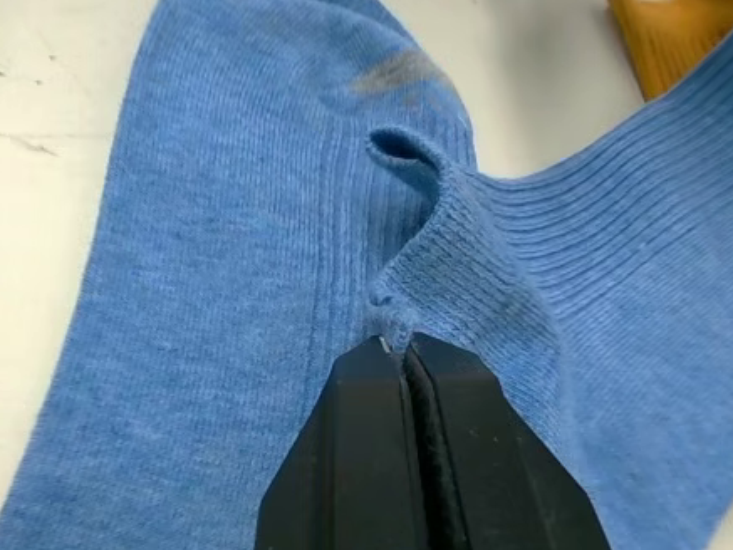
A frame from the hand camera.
### What's the camera depth reading for point <492, 168> (cm)? Digits only.
15.9

### What's the camera depth reading for point <277, 482> (cm)? Digits only.
6.8

### What's the camera depth reading for point <381, 386> (cm)? Digits only.
7.7

### What's the camera depth reading for point <621, 76> (cm)? Digits only.
19.4

### What's the camera depth reading for point <222, 326> (cm)? Digits only.
11.2

